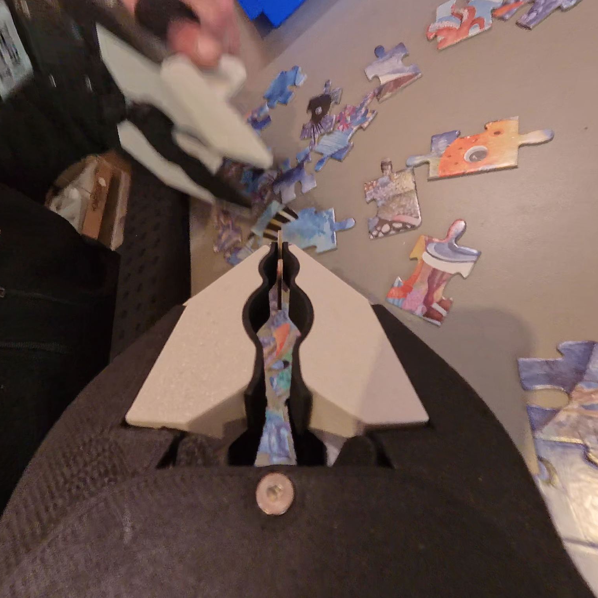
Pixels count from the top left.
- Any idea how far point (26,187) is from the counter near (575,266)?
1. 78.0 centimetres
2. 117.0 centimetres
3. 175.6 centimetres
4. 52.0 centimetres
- 4
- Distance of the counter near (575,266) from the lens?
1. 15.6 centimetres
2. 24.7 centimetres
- 1
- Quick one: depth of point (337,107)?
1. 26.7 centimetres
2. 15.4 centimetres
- 1
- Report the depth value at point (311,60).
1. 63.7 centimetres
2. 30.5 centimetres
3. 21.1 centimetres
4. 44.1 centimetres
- 2
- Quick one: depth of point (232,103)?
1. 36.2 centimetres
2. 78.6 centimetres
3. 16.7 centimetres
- 1
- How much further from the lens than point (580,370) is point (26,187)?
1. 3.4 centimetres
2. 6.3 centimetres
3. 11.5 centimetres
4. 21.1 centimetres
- 4
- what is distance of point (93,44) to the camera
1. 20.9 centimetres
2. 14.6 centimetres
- 2
